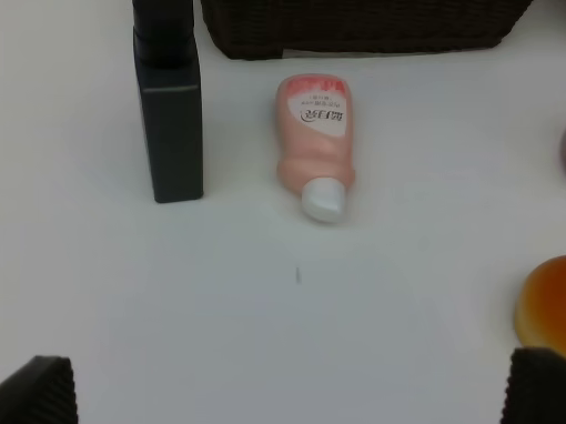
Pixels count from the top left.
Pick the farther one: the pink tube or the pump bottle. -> The pink tube
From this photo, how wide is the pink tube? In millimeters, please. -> 48 mm
